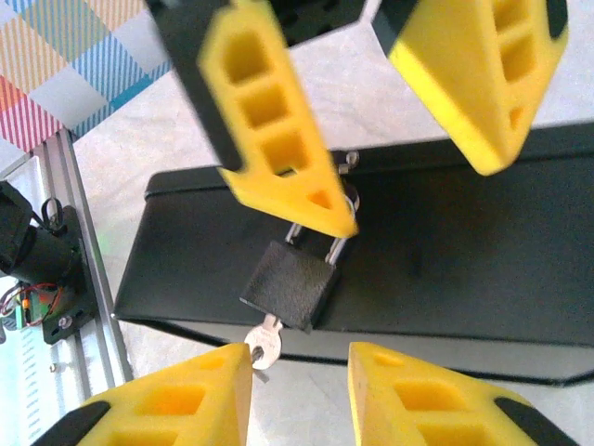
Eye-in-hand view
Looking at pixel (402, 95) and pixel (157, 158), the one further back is pixel (157, 158).
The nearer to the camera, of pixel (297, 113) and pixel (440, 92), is pixel (297, 113).
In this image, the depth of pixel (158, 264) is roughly 0.19 m.
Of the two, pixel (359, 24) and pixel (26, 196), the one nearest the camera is pixel (359, 24).
